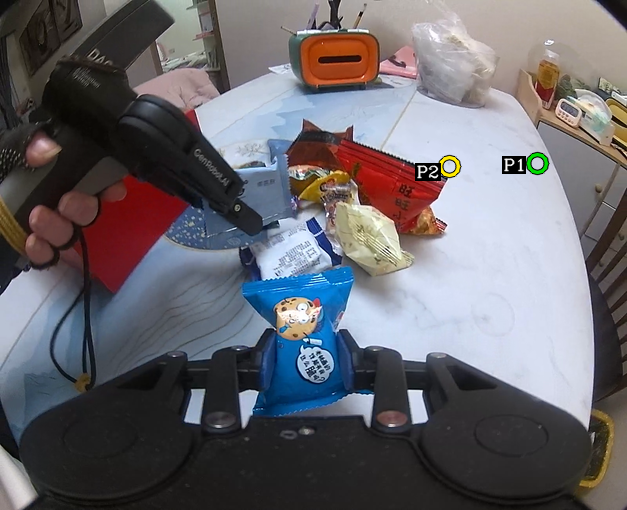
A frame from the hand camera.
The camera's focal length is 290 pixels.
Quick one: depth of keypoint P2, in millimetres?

It's 360 millimetres away.

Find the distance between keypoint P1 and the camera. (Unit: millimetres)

370 millimetres.

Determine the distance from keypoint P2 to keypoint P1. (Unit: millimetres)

207 millimetres or so.

